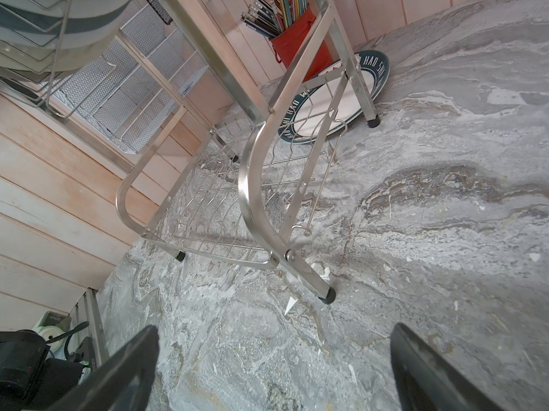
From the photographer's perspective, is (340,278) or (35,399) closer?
(340,278)

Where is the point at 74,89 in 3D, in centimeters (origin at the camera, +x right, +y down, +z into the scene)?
(-41.9, -22.9, 49.4)

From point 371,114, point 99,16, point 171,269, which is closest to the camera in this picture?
point 99,16

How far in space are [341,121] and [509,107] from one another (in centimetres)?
18.5

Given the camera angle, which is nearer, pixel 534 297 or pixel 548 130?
pixel 534 297

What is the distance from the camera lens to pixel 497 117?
231 mm

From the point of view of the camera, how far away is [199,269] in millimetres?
392

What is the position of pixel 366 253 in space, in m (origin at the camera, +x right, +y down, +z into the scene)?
(0.091, 0.045, 0.236)

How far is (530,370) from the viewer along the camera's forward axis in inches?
5.50

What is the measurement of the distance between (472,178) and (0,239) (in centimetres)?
87.0

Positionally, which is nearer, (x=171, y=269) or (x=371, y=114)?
(x=371, y=114)

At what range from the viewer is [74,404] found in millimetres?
55

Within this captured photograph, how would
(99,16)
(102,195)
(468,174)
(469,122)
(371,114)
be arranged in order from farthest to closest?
(102,195) > (371,114) > (469,122) > (468,174) > (99,16)

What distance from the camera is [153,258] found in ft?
1.673

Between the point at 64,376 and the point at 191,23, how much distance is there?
0.486 meters

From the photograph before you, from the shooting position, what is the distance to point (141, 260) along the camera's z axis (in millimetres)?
547

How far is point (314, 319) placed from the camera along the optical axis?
0.760ft

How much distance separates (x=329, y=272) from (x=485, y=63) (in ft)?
0.952

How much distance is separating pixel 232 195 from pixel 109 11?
30.3 centimetres

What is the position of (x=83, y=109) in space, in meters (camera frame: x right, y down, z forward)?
(-0.417, -0.197, 0.514)

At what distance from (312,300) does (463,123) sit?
0.771 ft

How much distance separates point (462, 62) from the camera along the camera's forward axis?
294 mm

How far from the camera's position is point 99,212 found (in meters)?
0.651
